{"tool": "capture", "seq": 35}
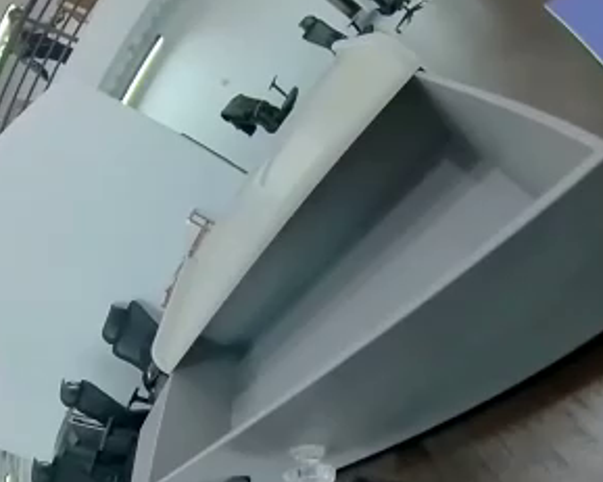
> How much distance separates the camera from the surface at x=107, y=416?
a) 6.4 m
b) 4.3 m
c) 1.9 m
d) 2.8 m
c
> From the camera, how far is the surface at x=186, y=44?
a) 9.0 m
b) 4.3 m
b
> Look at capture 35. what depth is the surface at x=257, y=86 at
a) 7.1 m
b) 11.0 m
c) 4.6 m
c
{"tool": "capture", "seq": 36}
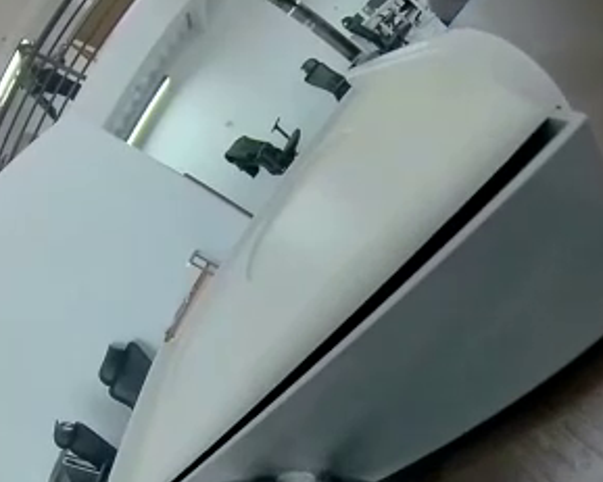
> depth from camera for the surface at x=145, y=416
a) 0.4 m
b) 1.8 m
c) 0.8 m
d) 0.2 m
d
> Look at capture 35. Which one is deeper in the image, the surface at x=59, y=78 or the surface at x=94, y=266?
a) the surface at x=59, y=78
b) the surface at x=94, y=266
a
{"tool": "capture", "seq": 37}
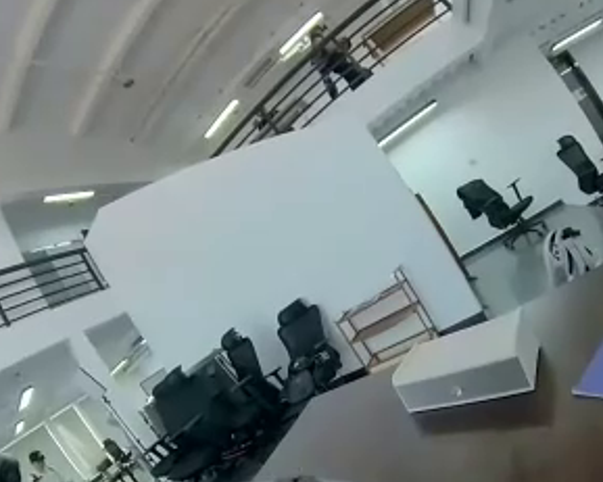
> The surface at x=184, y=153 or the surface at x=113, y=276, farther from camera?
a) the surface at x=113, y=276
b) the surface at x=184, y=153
b
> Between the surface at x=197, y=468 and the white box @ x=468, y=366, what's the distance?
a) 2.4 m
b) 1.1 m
a
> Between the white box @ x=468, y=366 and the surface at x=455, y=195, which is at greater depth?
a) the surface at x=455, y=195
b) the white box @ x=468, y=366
a
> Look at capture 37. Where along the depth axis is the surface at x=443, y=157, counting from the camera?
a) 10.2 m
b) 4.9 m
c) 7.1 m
b
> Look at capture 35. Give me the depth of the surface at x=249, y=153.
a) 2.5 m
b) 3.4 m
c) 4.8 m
c
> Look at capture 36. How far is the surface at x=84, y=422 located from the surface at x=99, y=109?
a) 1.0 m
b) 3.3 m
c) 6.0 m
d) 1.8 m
b
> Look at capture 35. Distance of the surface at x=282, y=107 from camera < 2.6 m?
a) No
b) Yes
a
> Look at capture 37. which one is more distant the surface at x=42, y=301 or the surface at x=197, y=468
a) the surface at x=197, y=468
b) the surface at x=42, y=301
b
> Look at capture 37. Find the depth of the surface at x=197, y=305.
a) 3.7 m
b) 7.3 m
a
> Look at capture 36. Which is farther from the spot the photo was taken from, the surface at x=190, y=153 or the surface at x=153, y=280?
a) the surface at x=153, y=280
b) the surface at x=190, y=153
b
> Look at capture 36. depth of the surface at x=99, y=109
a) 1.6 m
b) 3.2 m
b
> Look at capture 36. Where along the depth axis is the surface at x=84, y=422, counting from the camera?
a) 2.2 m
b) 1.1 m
a
